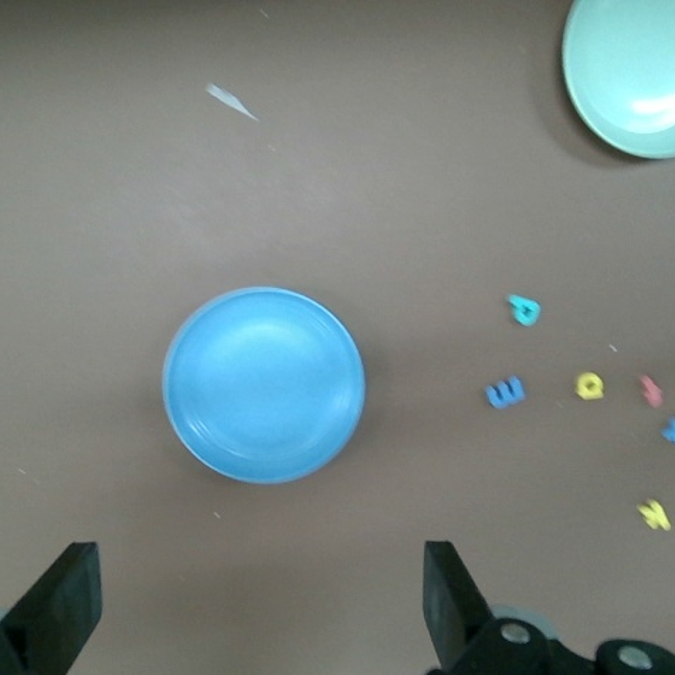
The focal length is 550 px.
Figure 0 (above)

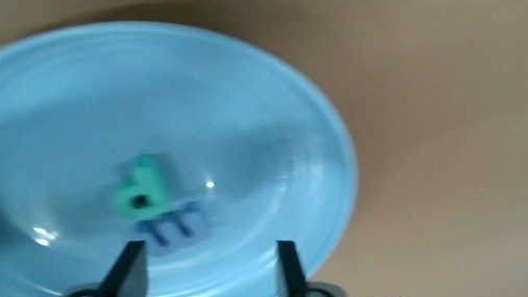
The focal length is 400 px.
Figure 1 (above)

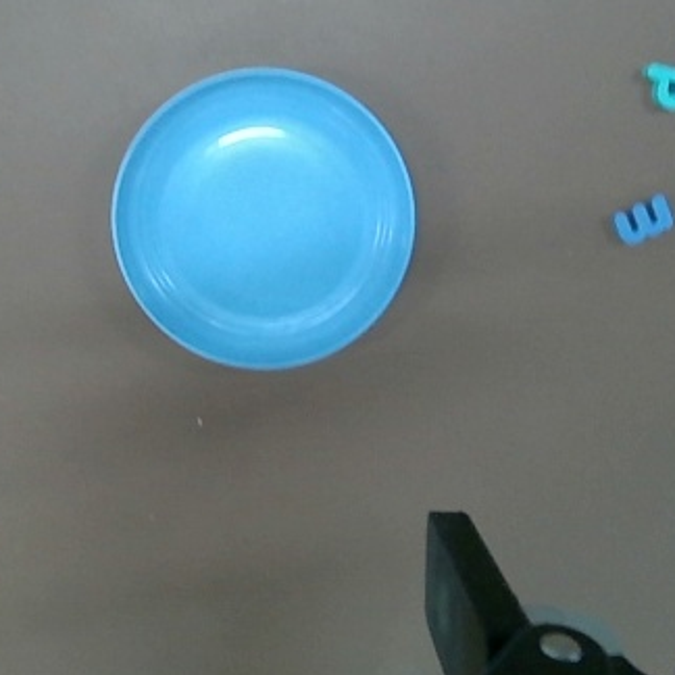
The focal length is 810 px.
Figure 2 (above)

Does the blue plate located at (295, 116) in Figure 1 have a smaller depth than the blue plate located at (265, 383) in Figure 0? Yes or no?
Yes.
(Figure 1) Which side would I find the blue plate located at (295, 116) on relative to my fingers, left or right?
Right.
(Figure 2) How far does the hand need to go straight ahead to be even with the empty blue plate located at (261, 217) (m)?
About 0.384 m.
